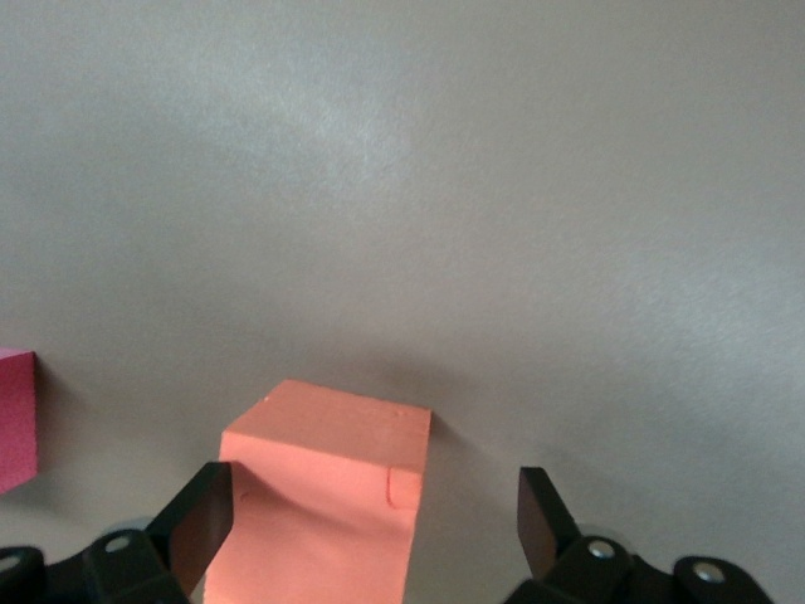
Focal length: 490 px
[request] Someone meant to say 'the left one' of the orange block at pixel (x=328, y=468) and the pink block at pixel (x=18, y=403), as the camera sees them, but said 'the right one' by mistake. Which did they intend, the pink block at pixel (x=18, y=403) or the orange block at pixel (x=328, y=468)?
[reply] the pink block
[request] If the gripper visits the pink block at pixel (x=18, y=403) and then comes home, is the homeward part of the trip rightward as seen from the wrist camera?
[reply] yes
